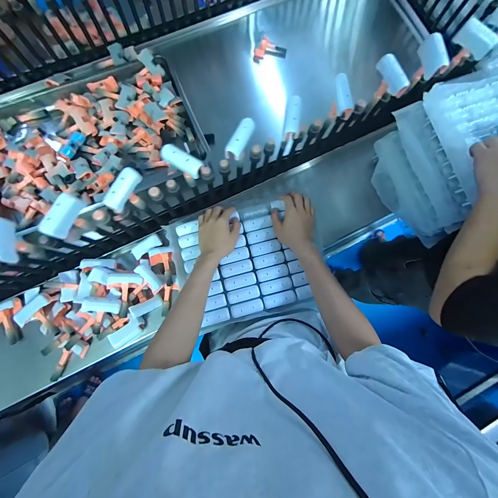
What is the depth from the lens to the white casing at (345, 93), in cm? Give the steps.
Edge pixels: (339, 73), (346, 110)
Physical span across the view ~ 7.4 cm
Apparent span = sqrt((346 - 339)**2 + (110 - 73)**2) = 38 px
Focal length ~ 250 px
Distance from the camera = focal length * physical span / apparent span = 250 * 7.4 / 38 = 48.7 cm
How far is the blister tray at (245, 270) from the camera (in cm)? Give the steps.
Edge pixels: (201, 327), (312, 295)
Physical span across the view ~ 28.3 cm
Apparent span = sqrt((312 - 201)**2 + (327 - 295)**2) = 116 px
Distance from the camera = focal length * physical span / apparent span = 250 * 28.3 / 116 = 61.0 cm
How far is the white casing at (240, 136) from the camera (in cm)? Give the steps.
Edge pixels: (249, 117), (230, 158)
Physical span across the view ~ 8.3 cm
Apparent span = sqrt((249 - 230)**2 + (158 - 117)**2) = 45 px
Distance from the camera = focal length * physical span / apparent span = 250 * 8.3 / 45 = 46.1 cm
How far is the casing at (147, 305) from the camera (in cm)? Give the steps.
Edge pixels: (130, 313), (161, 298)
Physical span across the view ~ 8.5 cm
Apparent span = sqrt((161 - 130)**2 + (313 - 298)**2) = 34 px
Distance from the camera = focal length * physical span / apparent span = 250 * 8.5 / 34 = 62.5 cm
